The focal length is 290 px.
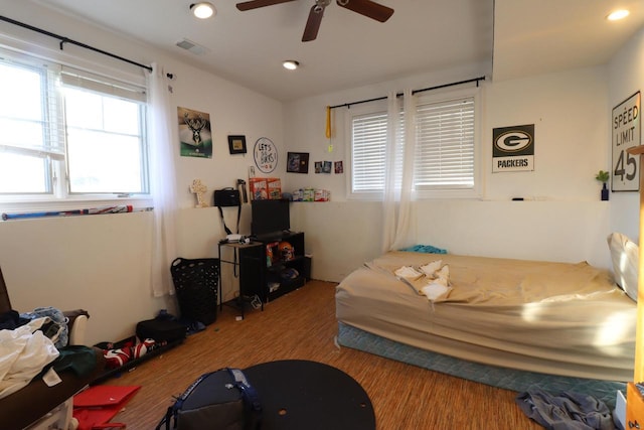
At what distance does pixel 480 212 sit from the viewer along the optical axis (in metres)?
3.15

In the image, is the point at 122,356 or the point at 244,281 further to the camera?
the point at 244,281

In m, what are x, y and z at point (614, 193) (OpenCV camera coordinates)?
(2.51, -0.18, 2.52)

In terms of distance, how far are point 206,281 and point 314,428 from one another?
1.82m

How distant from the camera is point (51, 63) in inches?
84.6

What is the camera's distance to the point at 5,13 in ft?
6.25

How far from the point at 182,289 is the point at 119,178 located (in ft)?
3.72

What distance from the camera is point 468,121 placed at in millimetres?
3207

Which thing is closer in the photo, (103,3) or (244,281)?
(103,3)

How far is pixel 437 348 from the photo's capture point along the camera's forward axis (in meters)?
2.00

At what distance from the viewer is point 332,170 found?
403cm

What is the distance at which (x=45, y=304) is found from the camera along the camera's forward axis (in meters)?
2.03

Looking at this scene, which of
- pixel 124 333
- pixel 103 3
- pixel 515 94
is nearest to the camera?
pixel 103 3

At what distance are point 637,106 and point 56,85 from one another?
4175 millimetres

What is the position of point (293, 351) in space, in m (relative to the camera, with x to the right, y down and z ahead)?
(-0.23, 1.07, 2.30)

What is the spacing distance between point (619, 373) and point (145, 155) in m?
3.75

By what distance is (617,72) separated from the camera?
242 centimetres

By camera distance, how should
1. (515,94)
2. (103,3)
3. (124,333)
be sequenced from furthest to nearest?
1. (515,94)
2. (124,333)
3. (103,3)

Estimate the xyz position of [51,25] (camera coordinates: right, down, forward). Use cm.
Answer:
(-195, -136, 211)

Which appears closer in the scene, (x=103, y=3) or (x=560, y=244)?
(x=103, y=3)

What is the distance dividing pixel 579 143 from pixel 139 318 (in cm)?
434

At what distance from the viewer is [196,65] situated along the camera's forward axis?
306 cm

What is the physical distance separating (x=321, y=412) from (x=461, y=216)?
8.42ft
